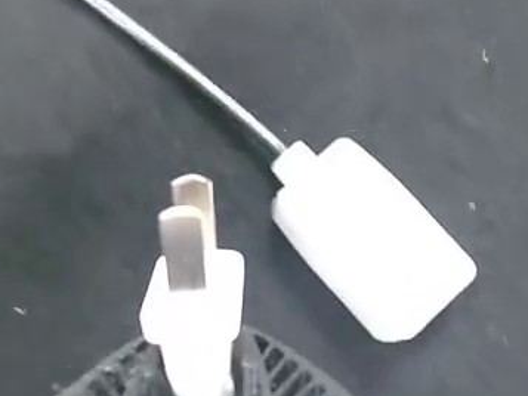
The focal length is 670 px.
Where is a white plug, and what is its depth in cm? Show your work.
Pixel: (193, 306)
Opposite edges: (140, 325), (239, 328)
Span in the image = √((239 - 140)² + (328 - 325)²) = 99 px
Physical span ≈ 1.7 cm
Distance = focal length · physical span / span in the image = 670 · 1.7 / 99 = 11.5 cm
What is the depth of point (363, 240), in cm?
17.0
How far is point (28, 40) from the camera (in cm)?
18.4
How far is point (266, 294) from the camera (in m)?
0.184
